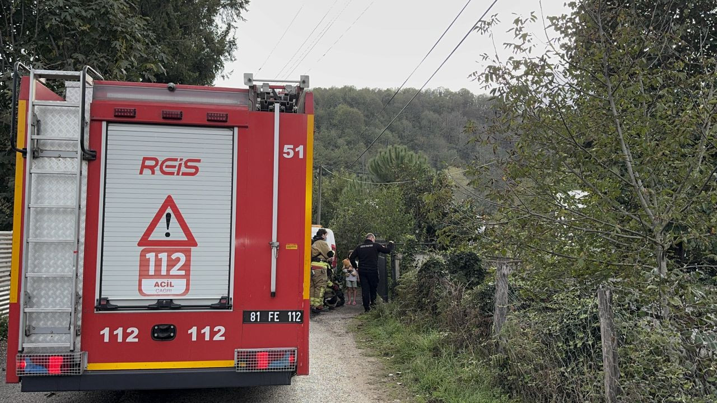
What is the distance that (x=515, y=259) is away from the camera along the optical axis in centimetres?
525

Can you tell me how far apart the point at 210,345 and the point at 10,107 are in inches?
290

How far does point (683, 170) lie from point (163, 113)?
426cm

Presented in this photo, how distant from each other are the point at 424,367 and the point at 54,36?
8588 mm

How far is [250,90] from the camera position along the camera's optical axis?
221 inches

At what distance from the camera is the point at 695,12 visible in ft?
35.9

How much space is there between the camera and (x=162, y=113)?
5.35 m

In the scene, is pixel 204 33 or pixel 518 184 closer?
pixel 518 184

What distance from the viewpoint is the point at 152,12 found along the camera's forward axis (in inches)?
612

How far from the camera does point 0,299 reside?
10367 mm

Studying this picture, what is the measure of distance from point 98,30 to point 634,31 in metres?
8.81

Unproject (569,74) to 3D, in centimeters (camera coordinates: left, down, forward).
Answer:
(-174, -104, 498)

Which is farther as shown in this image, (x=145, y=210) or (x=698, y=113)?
(x=145, y=210)

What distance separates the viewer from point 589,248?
16.2 ft

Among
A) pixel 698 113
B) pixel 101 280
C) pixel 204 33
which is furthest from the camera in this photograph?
pixel 204 33

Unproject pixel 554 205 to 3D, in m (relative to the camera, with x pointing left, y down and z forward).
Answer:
(-1.58, 0.03, 4.88)

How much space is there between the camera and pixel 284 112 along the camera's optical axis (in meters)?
5.77

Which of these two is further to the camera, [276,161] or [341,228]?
[341,228]

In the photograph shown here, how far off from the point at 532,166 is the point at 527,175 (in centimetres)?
11

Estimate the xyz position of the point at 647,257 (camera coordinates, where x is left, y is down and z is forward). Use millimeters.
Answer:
(-2232, 435, 4684)

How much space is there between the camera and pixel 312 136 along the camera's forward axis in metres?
5.57

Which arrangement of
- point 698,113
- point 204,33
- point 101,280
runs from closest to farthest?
point 698,113 < point 101,280 < point 204,33

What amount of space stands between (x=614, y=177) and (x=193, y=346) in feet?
12.5
